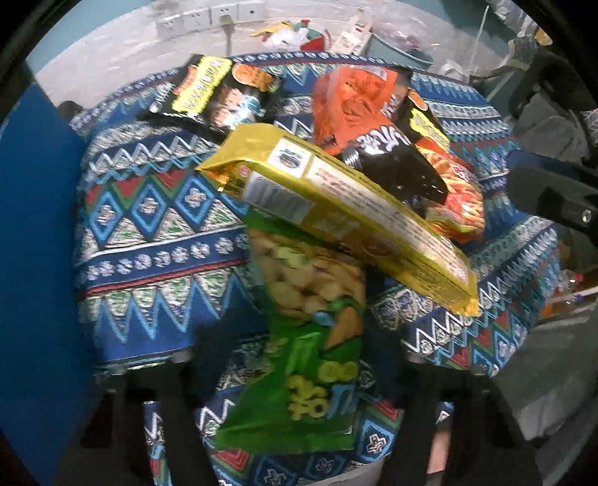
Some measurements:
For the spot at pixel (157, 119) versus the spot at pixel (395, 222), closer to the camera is the spot at pixel (395, 222).
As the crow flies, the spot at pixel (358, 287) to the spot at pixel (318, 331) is 30 mm.
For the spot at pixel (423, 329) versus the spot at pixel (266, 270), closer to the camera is the spot at pixel (266, 270).
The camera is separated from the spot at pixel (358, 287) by 111 mm.
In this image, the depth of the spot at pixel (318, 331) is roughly 98 mm.
